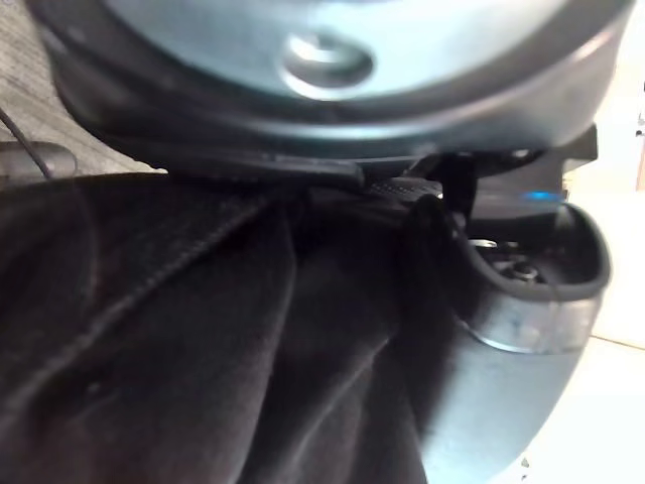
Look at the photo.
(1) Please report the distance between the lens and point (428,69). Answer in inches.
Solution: The z-distance from the camera to point (428,69) is 1.8 in.
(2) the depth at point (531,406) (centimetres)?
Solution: From the lens, point (531,406) is about 6.6 cm away.
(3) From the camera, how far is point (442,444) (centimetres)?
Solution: The estimated depth of point (442,444) from the camera is 6.9 cm.
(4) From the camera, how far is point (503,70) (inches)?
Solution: From the viewpoint of this photo, point (503,70) is 1.7 in away.
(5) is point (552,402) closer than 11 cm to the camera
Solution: Yes.
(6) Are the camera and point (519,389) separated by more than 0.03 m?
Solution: Yes.
